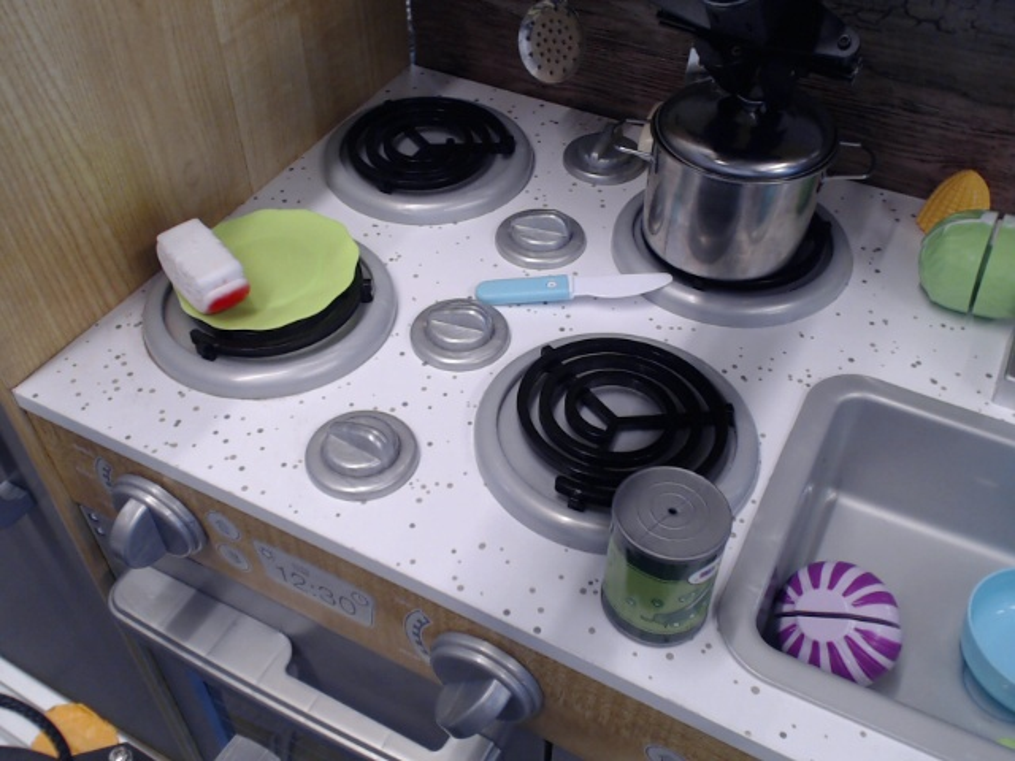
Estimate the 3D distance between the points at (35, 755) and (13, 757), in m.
0.006
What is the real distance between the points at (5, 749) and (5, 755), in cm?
0.2
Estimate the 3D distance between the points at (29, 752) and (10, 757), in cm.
0.5
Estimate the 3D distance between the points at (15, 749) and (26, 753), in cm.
0.4
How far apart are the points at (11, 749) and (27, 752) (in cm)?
0.5
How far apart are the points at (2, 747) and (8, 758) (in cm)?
0.4
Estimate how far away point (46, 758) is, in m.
0.262
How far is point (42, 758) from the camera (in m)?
0.262
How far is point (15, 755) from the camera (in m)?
0.263
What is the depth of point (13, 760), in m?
0.262
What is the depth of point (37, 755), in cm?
26.3
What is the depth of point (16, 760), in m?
0.262
